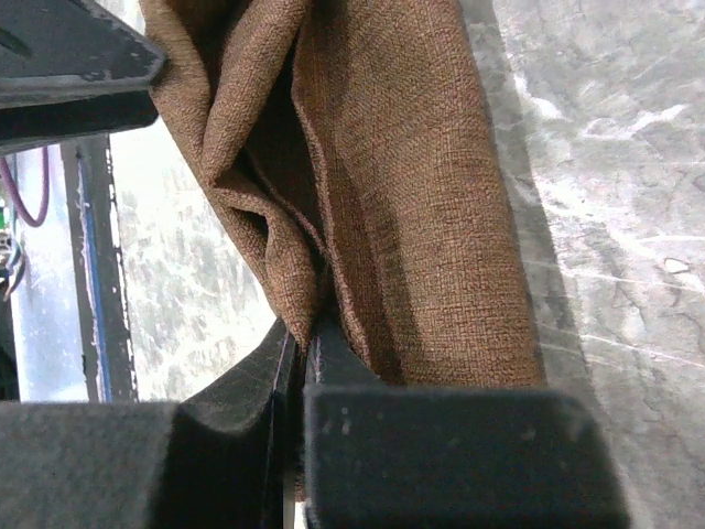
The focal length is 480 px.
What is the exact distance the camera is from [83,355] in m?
0.415

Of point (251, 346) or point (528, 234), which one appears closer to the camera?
point (528, 234)

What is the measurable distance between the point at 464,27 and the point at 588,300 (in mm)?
75

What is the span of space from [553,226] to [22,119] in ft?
0.547

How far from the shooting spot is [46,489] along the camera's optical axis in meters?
0.029

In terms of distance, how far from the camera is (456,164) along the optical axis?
0.117m

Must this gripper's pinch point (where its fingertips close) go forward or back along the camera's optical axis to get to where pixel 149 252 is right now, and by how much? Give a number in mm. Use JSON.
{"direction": "forward", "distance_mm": 156}

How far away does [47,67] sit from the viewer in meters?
0.127

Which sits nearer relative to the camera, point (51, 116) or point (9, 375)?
point (51, 116)

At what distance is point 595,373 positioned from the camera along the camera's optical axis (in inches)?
4.42

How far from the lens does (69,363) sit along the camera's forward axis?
461mm

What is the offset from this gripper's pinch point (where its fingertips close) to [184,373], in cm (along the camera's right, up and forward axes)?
(-8.4, -4.5, 12.3)

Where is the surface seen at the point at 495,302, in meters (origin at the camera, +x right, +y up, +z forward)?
(0.033, -0.009, 0.113)

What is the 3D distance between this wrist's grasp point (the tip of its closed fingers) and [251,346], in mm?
80

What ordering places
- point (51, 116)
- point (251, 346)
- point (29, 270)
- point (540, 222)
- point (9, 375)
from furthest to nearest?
1. point (9, 375)
2. point (29, 270)
3. point (251, 346)
4. point (51, 116)
5. point (540, 222)

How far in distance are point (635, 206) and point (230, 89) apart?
105 millimetres

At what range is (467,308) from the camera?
0.113 metres

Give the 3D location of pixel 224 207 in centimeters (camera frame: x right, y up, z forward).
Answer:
(-3.8, 1.7, 13.8)

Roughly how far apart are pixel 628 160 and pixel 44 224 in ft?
1.913

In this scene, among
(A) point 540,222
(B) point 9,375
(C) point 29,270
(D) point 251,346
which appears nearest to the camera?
(A) point 540,222

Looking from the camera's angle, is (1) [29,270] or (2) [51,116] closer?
(2) [51,116]

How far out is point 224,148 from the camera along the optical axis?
0.131 meters

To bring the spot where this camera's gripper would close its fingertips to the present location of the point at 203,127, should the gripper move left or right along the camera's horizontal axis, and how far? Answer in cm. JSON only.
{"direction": "left", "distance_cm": 3.1}

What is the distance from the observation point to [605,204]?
0.109 metres

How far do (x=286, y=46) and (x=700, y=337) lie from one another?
121 millimetres

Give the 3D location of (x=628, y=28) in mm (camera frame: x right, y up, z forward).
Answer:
(59, 51, 104)

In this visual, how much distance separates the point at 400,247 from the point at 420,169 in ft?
0.067
